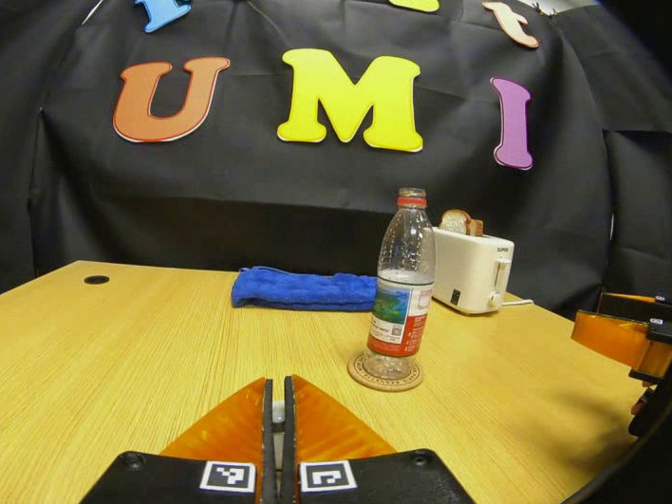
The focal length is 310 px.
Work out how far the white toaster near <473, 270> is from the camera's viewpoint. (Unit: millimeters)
The camera is 515 mm from the white toaster near <473, 270>.
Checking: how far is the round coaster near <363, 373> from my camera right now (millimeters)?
It's about 315 mm away.
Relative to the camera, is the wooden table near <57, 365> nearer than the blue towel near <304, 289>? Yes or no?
Yes.
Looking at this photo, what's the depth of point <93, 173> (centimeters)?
That's 56.1 cm.
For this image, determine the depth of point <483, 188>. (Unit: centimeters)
It's roughly 71.3 cm from the lens.
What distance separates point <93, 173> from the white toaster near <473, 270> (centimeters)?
Just about 89.5 cm.
